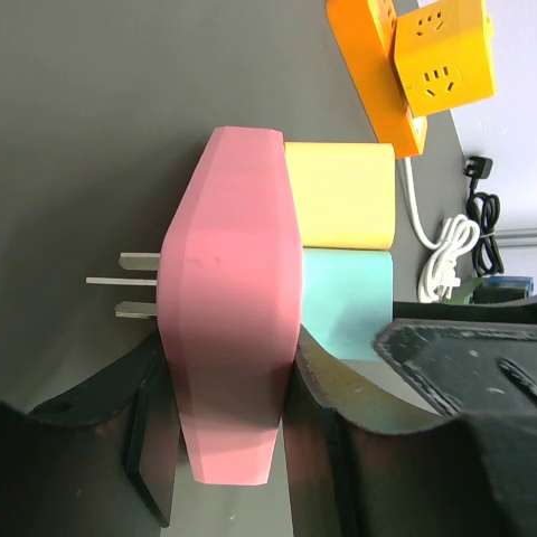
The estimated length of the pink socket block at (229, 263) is 137 millimeters.
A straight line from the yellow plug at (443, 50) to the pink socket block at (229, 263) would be 294 millimeters long.
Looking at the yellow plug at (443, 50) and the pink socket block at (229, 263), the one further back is the yellow plug.
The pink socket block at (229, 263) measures 31 millimeters across.
